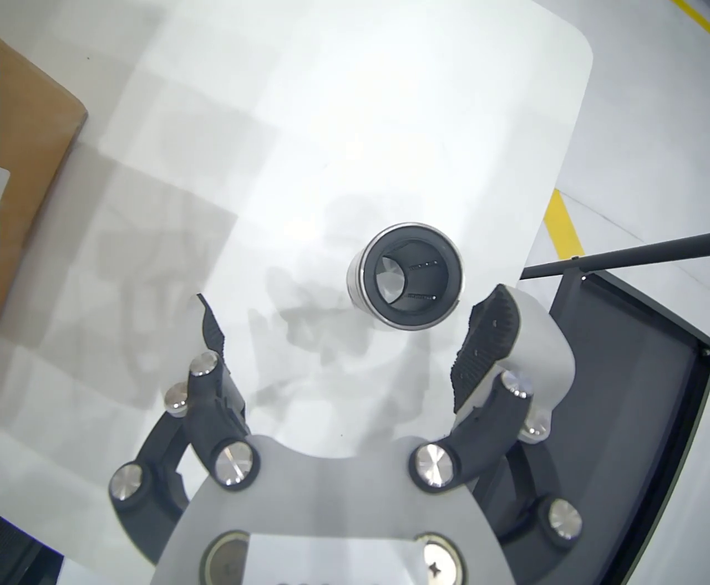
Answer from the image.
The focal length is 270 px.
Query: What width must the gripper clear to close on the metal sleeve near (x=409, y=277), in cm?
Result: Around 5.1 centimetres, I'd say.
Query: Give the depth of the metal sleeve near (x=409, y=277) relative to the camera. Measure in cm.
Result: It's about 17.9 centimetres away.
